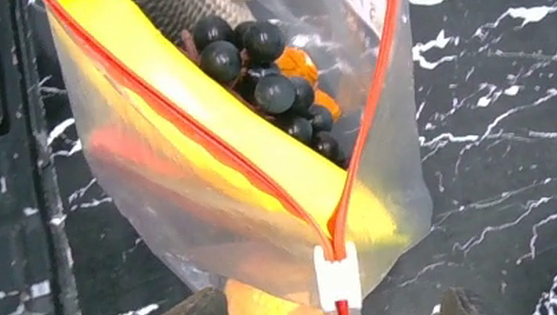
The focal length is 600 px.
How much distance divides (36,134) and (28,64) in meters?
0.06

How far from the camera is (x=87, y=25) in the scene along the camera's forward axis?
0.23 metres

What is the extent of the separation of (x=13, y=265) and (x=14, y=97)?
0.401ft

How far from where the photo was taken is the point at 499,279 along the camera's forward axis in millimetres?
337

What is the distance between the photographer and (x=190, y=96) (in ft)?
0.73

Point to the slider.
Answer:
(339, 277)

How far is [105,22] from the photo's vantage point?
0.747ft

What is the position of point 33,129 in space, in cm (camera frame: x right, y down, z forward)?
(-16.1, -1.7, 43.3)

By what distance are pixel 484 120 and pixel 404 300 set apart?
0.441 feet

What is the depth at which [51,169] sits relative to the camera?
0.41 m

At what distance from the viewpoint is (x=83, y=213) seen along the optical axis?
39.5cm

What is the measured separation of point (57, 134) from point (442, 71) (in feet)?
0.86

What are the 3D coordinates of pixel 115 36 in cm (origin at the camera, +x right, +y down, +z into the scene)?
(-5.6, -4.1, 22.7)

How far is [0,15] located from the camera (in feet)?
1.58

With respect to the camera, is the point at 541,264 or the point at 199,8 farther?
the point at 541,264

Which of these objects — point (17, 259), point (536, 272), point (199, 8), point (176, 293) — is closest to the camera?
point (199, 8)

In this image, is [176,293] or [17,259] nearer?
[176,293]

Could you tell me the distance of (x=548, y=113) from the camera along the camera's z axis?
1.260ft
